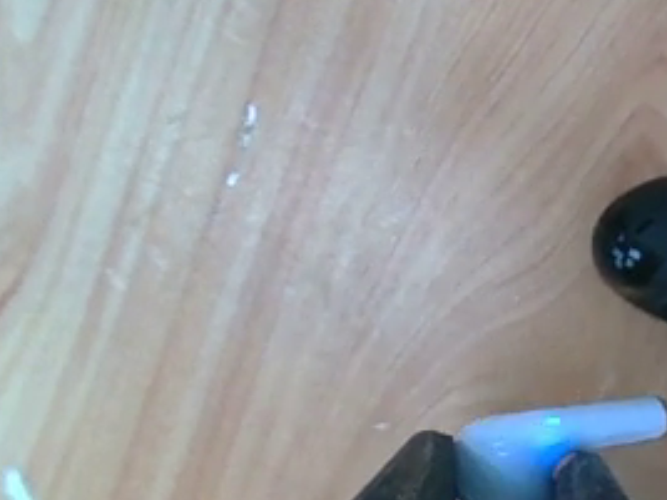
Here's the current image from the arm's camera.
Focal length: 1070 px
From where the picture was taken, pixel [195, 434] is about 176 millimetres away.
The depth of pixel [167, 374] is 175 millimetres.
The distance from the camera to pixel [347, 439] comes out to 168 millimetres.
Pixel [297, 220] lies at roughly 163 millimetres from the camera.
